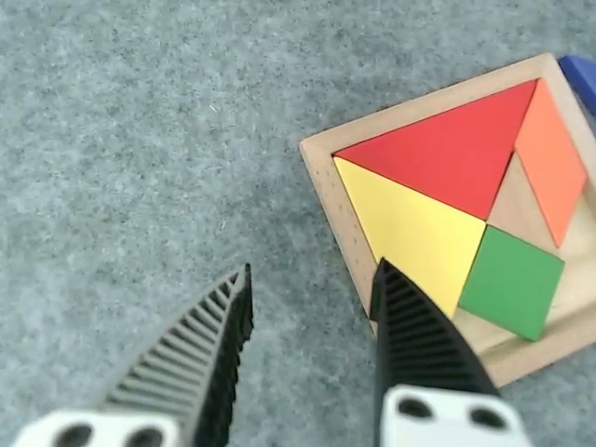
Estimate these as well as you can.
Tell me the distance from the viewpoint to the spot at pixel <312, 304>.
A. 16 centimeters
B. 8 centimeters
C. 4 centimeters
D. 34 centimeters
A

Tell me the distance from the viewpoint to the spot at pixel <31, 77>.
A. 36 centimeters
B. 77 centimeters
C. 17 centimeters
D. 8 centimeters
C

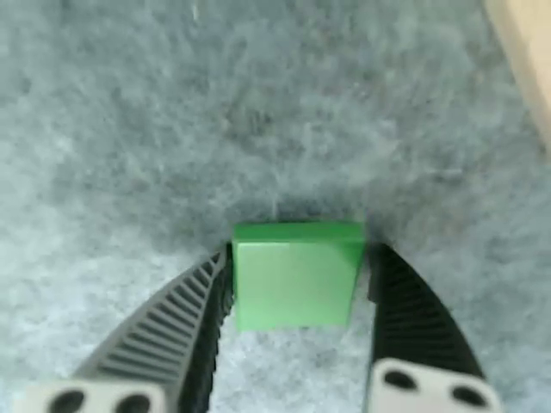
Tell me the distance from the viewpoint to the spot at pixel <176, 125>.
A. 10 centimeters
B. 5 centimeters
A

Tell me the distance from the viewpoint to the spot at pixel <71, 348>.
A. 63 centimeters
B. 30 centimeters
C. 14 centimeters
C

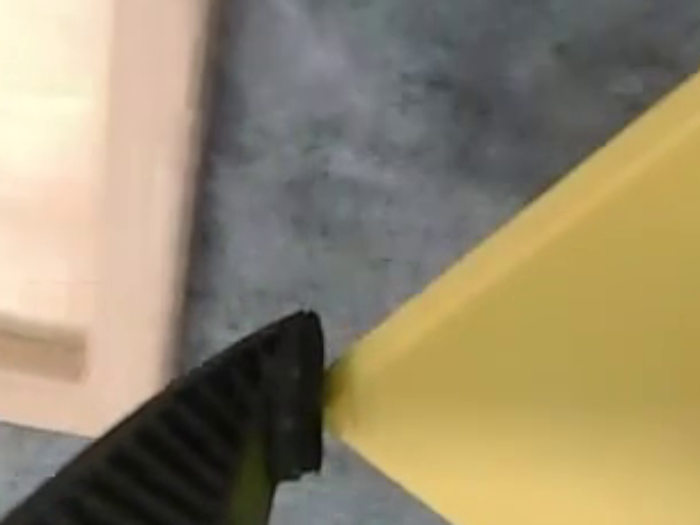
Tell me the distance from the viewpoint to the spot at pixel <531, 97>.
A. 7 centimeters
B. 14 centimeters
B

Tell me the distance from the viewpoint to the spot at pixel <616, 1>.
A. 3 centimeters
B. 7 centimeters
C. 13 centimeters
C

